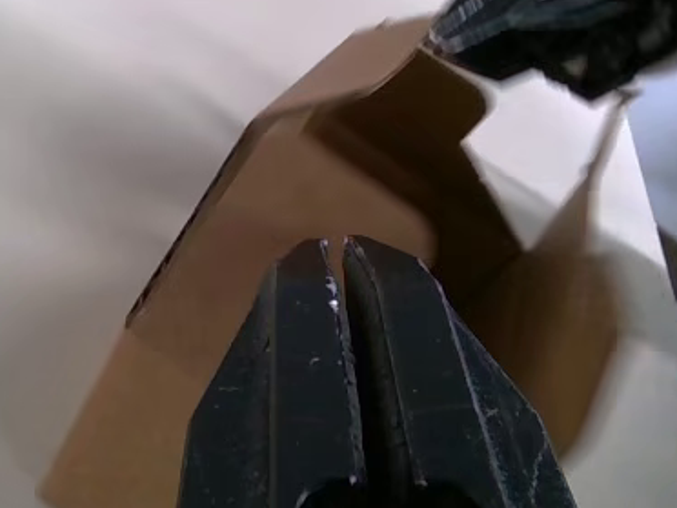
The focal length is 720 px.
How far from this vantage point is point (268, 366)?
0.068 m

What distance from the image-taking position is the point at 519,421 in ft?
0.219

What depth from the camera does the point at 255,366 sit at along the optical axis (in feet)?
0.228

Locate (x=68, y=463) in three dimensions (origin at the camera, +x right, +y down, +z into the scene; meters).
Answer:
(-0.060, 0.046, 0.155)

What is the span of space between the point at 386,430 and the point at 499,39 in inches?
5.68

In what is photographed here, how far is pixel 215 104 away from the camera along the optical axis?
0.287m

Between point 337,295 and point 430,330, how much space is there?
0.012 m

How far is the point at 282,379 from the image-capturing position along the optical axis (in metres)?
0.065

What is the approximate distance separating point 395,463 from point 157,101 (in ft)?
0.771

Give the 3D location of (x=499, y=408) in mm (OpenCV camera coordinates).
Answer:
(14, 14, 67)

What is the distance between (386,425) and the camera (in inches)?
2.53

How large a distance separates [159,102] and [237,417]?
8.91 inches

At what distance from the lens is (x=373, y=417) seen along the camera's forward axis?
67mm

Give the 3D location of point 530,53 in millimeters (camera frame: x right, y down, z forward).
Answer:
(51, -54, 195)

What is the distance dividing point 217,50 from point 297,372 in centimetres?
27.4

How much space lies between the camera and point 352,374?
0.222 feet

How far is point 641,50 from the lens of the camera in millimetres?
219

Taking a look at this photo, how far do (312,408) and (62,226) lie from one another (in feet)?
0.540
